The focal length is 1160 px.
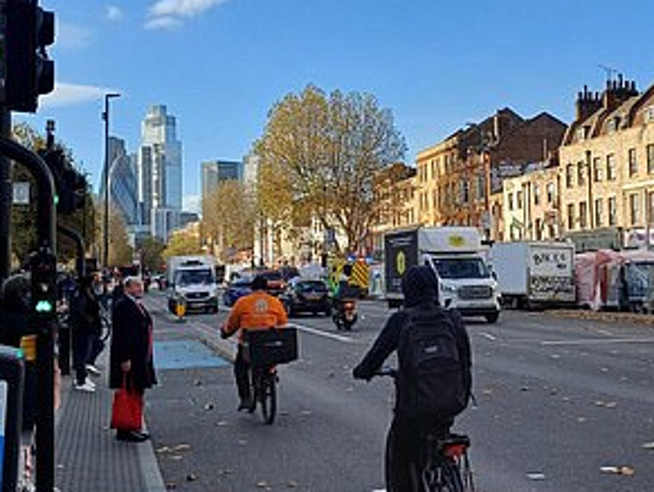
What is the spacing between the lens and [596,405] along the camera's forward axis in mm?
14091

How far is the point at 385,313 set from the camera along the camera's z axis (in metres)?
45.0

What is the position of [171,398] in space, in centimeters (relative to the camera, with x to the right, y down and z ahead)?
(-216, 213, 1662)

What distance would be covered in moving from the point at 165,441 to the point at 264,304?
2063 mm

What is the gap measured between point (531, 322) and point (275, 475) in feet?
85.3

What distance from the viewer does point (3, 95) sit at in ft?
25.0

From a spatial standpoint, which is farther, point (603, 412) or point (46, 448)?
point (603, 412)

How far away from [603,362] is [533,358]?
1696 mm

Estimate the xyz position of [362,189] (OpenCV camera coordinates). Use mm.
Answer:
(2426, -3760, 77501)

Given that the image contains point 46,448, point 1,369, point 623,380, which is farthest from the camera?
point 623,380

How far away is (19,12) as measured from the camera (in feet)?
25.6

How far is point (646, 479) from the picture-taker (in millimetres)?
9270

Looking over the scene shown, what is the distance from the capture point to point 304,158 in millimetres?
77305

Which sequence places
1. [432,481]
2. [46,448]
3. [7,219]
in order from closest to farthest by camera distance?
[432,481], [46,448], [7,219]

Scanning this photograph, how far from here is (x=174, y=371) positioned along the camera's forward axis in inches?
822

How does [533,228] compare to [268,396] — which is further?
[533,228]

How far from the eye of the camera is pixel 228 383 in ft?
61.6

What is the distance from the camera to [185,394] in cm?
1720

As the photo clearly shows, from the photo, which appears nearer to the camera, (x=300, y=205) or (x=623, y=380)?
(x=623, y=380)

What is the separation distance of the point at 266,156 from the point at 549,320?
4335cm

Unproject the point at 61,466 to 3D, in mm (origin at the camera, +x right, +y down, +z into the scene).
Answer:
(-2330, 1938, 10572)

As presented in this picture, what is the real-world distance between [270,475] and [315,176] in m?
67.3

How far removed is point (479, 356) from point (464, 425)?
971cm
